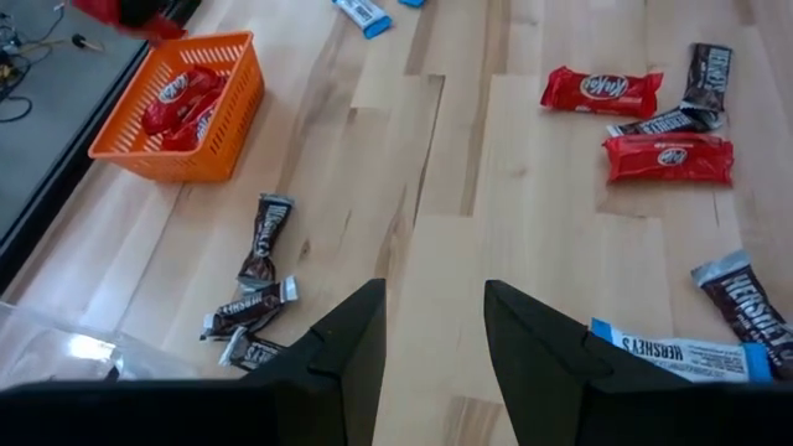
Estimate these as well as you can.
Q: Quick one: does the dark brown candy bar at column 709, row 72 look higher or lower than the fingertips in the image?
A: higher
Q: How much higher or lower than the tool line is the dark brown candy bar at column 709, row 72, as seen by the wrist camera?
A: 63 mm up
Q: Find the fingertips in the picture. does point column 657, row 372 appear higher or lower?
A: lower
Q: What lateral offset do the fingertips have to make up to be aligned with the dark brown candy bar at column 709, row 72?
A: 241 mm right
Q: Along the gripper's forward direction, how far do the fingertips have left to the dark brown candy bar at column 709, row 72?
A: 251 mm
